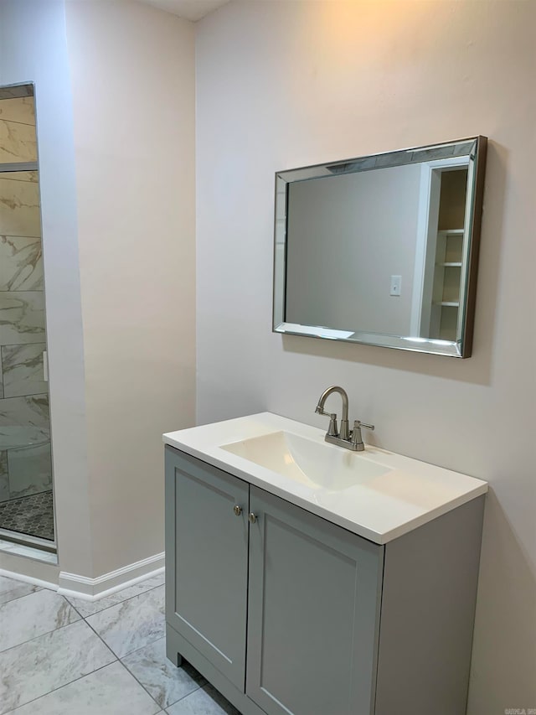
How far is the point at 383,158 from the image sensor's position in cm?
172

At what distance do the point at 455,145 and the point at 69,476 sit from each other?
79.3 inches

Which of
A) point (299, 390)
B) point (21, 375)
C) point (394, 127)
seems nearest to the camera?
point (394, 127)

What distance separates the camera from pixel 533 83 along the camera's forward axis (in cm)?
139

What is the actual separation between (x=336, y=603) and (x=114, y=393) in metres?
1.41

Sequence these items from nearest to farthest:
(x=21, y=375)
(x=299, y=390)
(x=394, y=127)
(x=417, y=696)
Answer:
(x=417, y=696), (x=394, y=127), (x=299, y=390), (x=21, y=375)

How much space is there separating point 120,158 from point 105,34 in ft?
1.55

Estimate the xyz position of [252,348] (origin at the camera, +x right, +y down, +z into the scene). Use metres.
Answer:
(-0.07, -0.04, 2.36)

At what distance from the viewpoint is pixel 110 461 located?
2.45m

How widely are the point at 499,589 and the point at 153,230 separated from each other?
1.92 meters

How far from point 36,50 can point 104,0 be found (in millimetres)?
337

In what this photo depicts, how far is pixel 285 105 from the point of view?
6.79ft

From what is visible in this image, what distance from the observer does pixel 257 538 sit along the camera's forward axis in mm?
1624

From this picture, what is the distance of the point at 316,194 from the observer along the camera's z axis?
1.96 metres

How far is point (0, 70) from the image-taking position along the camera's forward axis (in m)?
2.30

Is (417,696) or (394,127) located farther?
(394,127)

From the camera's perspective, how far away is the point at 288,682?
1.57 metres

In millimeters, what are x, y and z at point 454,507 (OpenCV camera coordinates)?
(502, 404, 1466)

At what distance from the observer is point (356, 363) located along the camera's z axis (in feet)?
6.29

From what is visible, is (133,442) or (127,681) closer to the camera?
(127,681)

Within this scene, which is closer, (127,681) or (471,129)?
(471,129)

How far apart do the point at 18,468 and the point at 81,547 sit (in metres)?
0.89

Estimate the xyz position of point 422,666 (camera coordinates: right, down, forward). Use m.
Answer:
(0.41, 0.82, 1.45)
